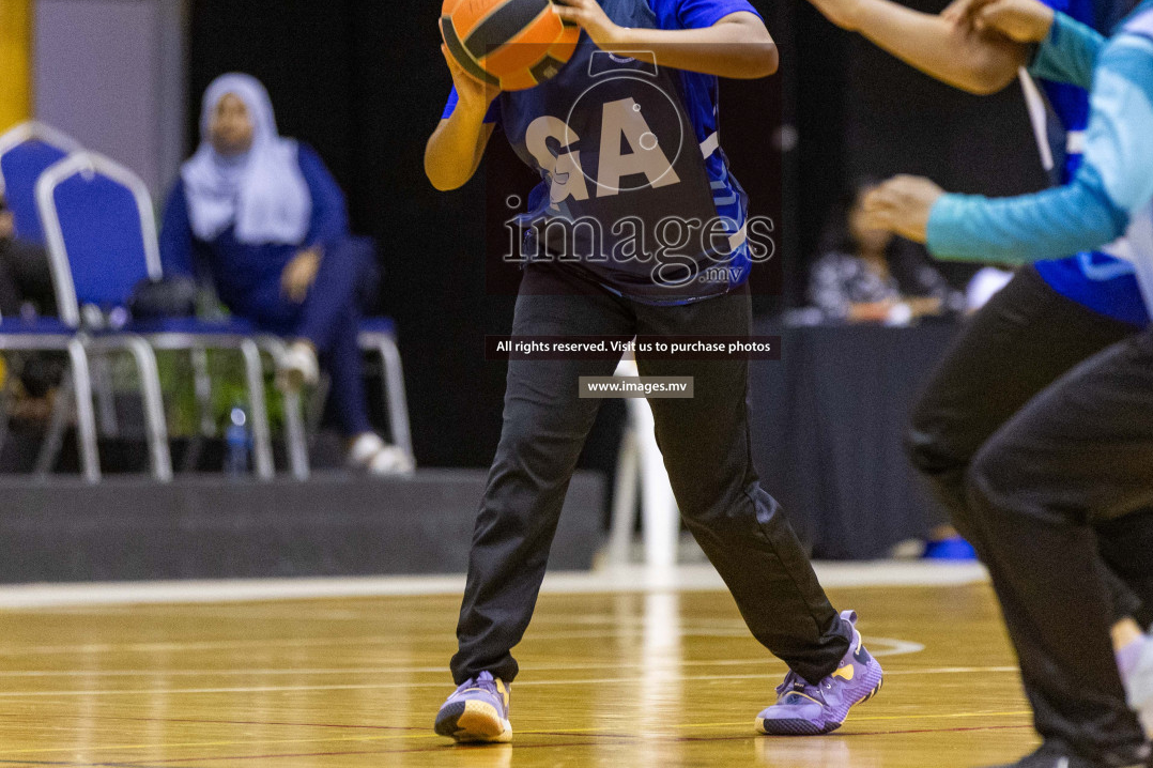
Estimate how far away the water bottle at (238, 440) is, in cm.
1957.8
